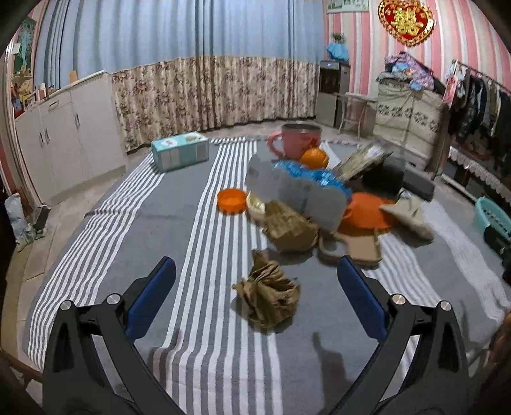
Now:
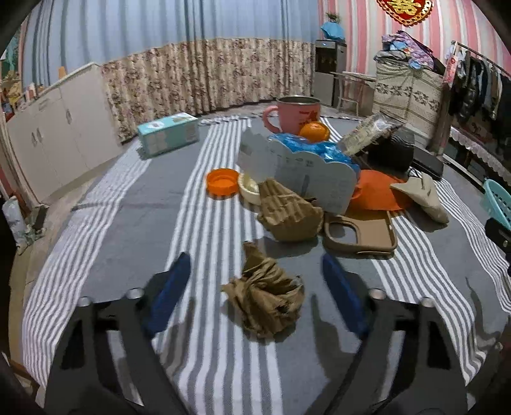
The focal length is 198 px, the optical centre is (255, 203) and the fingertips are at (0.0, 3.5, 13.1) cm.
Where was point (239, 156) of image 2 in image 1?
[247, 177]
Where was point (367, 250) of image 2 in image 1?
[355, 261]
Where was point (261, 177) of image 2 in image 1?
[267, 198]
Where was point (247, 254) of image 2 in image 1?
[254, 260]
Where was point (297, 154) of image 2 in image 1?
[298, 179]
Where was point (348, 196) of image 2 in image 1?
[339, 216]
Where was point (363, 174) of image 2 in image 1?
[355, 196]
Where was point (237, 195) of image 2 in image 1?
[244, 212]
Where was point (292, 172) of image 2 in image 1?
[293, 194]
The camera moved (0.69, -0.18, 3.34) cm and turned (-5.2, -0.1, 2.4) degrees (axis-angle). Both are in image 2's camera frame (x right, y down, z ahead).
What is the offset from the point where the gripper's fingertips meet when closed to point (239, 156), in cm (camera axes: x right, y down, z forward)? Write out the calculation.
Match in image 1: (247, 177)
Lens distortion: small
Without the rotation = (247, 177) rotated by (5.2, 0.1, -2.4) degrees = (246, 159)
Shift in x = 246 − 239 = 7 px, too small to triangulate
Estimated depth ≈ 22.1 cm
Right of the camera = (x − centre x) × depth / focal length = (239 − 255) × 22.1 / 198 = -1.8 cm
Down from the camera = (y − centre y) × depth / focal length = (156 − 203) × 22.1 / 198 = -5.2 cm
Offset = (right, down, depth) − fingertips = (-1.8, -5.2, 22.1) − (0.0, 3.5, 13.1) = (-1.8, -8.7, 9.0) cm
Between the fingers? no
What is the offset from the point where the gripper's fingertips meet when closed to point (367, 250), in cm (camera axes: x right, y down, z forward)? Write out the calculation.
Match in image 1: (355, 261)
Lens distortion: too large to triangulate
Estimated depth ≈ 14.8 cm
Right of the camera ≈ 9.8 cm
Down from the camera ≈ 4.1 cm
Offset = (right, down, depth) − fingertips = (9.8, 4.1, 14.8) − (0.0, 3.5, 13.1) = (9.8, 0.6, 1.7) cm
Between the fingers? no
